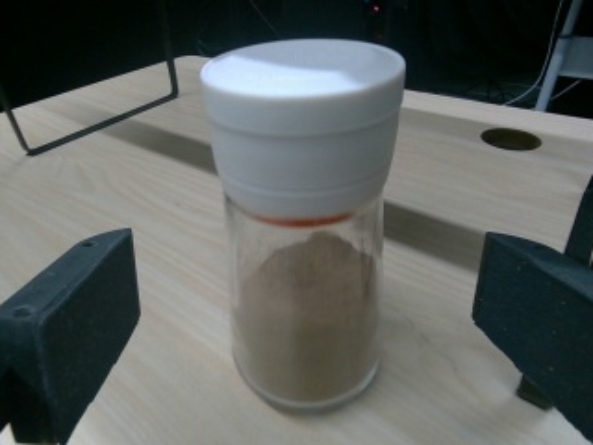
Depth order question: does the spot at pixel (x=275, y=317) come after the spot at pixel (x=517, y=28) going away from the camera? No.
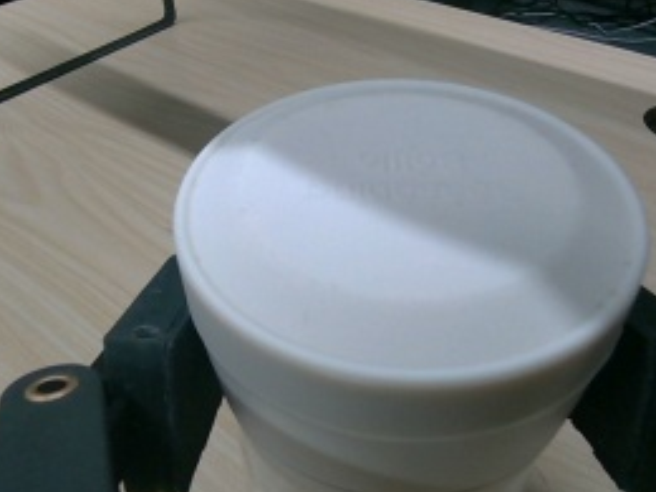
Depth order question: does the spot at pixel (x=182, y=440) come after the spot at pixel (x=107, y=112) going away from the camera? No.
